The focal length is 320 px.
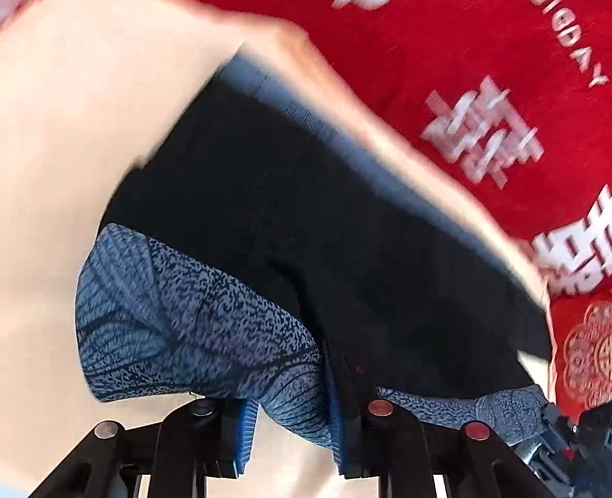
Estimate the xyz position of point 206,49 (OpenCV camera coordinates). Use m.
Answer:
(-0.105, -0.219, 0.287)

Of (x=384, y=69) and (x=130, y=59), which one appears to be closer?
(x=130, y=59)

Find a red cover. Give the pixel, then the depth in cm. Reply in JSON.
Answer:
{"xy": [469, 31], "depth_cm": 28.4}

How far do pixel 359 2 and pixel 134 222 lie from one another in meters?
0.314

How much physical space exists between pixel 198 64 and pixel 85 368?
299 millimetres

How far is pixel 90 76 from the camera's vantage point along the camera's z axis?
205mm

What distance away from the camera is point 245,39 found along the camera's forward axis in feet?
1.010

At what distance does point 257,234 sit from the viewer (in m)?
0.240

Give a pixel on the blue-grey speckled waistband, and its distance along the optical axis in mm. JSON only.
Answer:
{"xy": [185, 319], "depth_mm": 111}

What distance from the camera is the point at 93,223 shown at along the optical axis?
7.13 inches

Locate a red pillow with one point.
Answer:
[604, 351]

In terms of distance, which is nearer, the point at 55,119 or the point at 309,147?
the point at 55,119

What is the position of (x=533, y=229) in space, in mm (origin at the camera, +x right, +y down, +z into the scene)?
(434, -42, 497)

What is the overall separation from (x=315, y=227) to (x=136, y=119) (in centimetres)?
17.8

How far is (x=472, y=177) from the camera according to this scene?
435 mm

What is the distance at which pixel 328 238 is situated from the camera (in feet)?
0.904

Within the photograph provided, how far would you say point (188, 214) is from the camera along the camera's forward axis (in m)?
0.219

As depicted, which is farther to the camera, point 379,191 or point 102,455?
point 379,191

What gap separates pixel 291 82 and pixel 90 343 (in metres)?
0.341

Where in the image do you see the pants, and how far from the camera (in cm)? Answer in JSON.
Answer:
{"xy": [315, 233], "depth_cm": 26.9}

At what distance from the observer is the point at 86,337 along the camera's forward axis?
0.317ft
